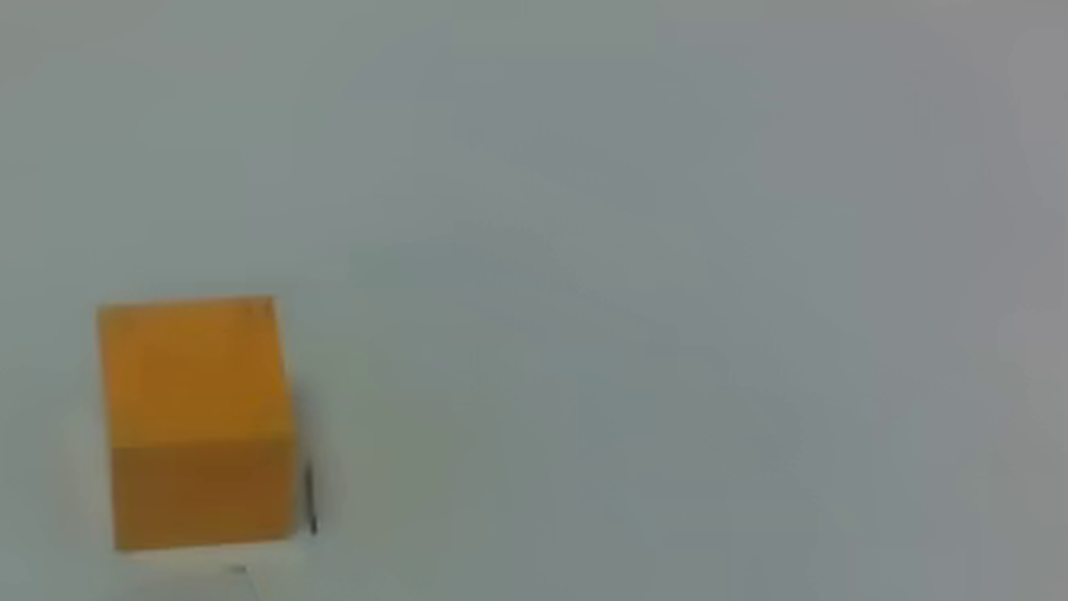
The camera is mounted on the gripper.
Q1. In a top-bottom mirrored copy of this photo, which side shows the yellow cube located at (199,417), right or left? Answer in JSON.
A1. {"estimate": "left"}

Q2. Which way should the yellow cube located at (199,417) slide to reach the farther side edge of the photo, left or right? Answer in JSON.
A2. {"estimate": "right"}

